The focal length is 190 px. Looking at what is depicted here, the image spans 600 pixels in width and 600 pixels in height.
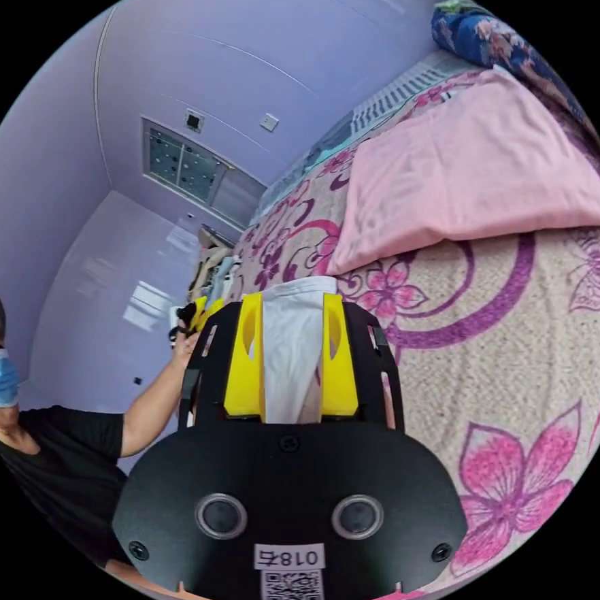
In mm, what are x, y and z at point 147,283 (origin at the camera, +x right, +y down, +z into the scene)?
(-2101, -224, 2154)

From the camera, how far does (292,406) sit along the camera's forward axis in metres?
0.210

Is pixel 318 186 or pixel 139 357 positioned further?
pixel 139 357

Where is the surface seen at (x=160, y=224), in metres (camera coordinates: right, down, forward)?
(-2.067, -1.117, 2.280)

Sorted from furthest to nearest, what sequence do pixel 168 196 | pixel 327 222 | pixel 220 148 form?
pixel 168 196 → pixel 220 148 → pixel 327 222

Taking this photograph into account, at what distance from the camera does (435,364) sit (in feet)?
0.397

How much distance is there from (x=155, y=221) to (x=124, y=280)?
3.222 ft

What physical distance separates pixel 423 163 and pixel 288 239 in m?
0.344

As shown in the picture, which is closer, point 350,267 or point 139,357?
point 350,267

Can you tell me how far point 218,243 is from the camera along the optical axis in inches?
92.61

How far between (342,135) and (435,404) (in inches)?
35.74

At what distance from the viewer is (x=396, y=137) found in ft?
0.812

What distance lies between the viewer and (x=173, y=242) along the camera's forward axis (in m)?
2.398

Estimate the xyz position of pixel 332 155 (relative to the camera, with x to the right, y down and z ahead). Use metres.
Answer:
(0.118, -0.505, 0.559)

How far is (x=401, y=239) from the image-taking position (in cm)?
15.5

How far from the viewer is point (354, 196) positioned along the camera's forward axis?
11.01 inches

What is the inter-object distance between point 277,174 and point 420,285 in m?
1.529

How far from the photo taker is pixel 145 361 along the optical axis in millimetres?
2013

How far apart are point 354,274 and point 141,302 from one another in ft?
9.501

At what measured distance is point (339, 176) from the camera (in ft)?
1.375

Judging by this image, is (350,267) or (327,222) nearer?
(350,267)

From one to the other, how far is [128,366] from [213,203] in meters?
2.391

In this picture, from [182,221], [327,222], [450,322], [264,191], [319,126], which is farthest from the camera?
[182,221]
